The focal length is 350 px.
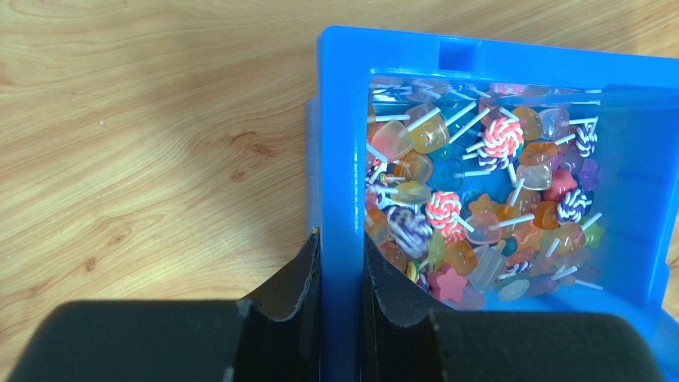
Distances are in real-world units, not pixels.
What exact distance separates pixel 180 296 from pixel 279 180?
9.6cm

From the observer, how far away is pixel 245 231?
209mm

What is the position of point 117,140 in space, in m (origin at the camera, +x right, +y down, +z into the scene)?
(-0.116, -0.028, 0.175)

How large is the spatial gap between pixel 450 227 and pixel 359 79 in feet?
0.48

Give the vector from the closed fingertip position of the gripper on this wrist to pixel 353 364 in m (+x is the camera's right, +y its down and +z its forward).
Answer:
(0.004, 0.034, -0.043)

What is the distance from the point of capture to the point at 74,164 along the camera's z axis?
6.84 inches

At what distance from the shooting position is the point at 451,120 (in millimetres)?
207

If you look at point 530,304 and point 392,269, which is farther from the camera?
point 530,304

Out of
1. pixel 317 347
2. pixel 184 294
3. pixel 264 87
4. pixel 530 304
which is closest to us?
pixel 317 347

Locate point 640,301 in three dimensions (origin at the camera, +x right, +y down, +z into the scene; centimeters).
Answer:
(19.5, 7.0, 22.4)

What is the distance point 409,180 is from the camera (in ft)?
0.68

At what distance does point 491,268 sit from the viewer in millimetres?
232

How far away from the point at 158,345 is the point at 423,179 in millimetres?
193

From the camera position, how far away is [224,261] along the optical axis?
0.21m

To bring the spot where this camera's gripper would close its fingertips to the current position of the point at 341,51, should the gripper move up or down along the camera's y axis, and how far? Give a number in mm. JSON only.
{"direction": "up", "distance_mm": 58}

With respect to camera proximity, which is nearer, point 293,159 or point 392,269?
point 392,269

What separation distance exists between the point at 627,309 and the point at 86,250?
1.098 feet

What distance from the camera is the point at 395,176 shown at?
205 mm

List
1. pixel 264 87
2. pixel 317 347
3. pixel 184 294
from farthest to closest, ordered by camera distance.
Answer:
1. pixel 184 294
2. pixel 264 87
3. pixel 317 347

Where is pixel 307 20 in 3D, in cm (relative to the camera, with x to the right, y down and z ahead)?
(-1.9, -9.1, 17.9)

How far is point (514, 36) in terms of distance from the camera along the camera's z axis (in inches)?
8.33

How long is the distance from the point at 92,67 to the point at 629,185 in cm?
31.7

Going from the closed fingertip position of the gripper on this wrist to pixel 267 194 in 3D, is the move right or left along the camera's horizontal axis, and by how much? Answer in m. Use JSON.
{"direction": "left", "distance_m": 0.045}

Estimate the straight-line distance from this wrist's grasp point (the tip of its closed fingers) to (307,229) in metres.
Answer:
0.07

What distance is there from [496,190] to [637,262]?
4.01 inches

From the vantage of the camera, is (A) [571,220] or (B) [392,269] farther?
(A) [571,220]

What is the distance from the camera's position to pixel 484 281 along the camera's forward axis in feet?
0.76
